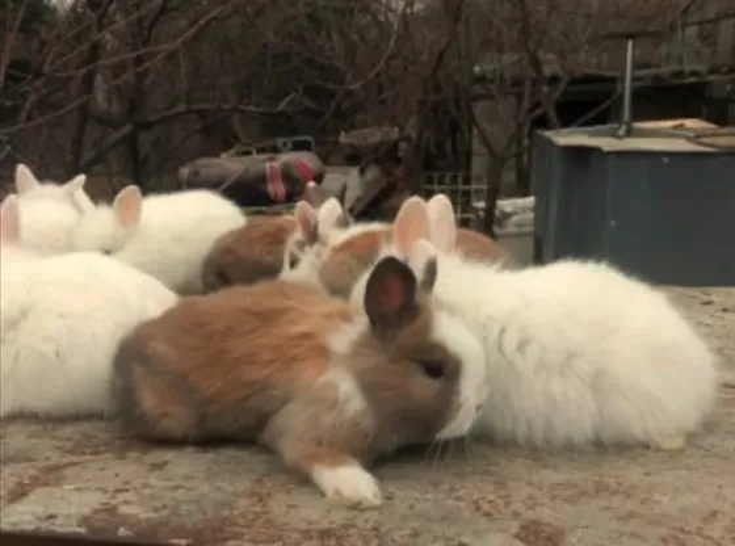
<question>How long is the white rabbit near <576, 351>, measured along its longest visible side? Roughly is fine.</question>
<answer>22 centimeters</answer>
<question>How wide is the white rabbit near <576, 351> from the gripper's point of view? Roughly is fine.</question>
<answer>12 centimeters</answer>
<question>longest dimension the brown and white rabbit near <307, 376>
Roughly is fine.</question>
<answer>21 centimeters</answer>
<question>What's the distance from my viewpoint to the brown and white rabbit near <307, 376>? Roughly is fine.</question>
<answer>93 centimeters</answer>
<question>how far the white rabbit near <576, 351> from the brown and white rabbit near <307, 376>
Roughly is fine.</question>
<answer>17 centimeters</answer>
